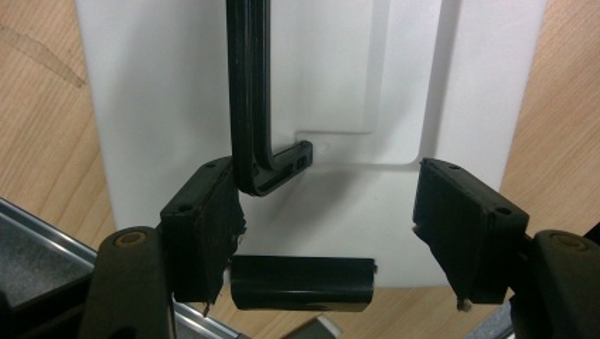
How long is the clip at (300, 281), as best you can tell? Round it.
7 cm.
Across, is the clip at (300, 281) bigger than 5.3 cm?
No.
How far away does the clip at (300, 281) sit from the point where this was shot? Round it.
15 cm.
